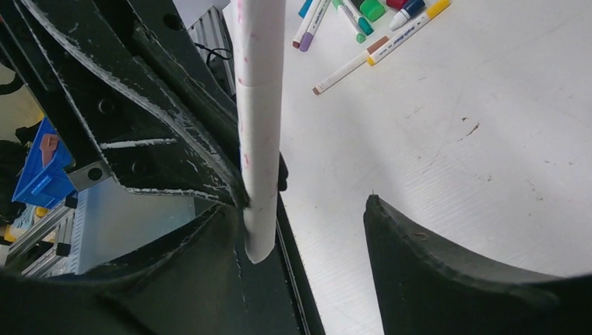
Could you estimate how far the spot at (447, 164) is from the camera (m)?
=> 0.337 metres.
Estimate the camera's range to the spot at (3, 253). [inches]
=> 33.3 inches.
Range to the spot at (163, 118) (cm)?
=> 12.1 centimetres.
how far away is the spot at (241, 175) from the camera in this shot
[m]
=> 0.117 metres.
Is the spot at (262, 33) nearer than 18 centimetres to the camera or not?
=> Yes.
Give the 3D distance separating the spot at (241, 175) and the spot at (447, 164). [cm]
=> 28.0 centimetres.
